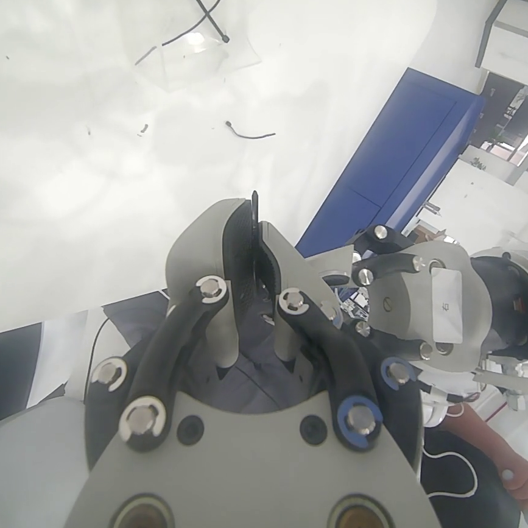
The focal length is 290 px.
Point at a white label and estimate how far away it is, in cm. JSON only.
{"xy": [447, 282], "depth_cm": 15.9}
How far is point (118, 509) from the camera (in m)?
0.047
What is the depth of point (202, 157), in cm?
31.2
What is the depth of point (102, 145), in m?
0.222
